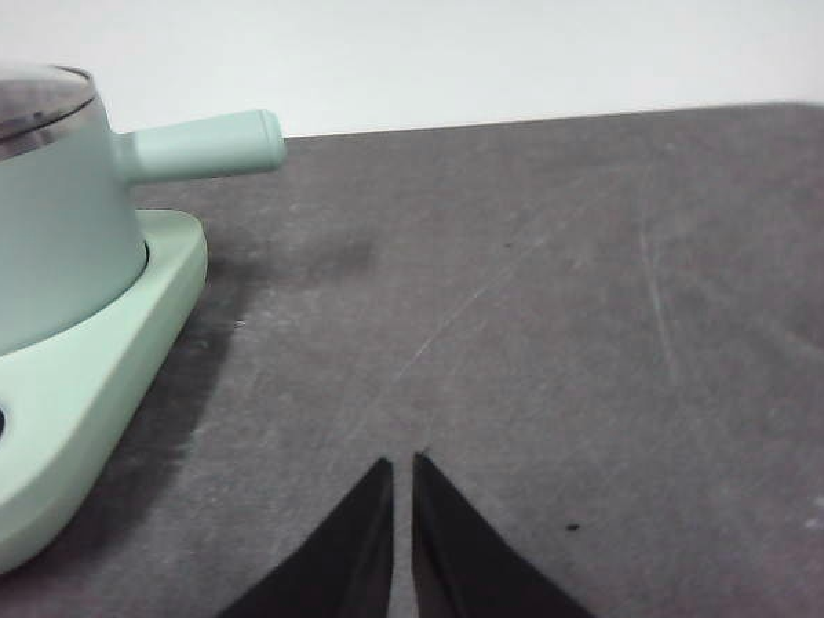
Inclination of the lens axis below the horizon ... 33°
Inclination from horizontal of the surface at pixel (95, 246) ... 89°
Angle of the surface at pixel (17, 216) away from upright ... 1°
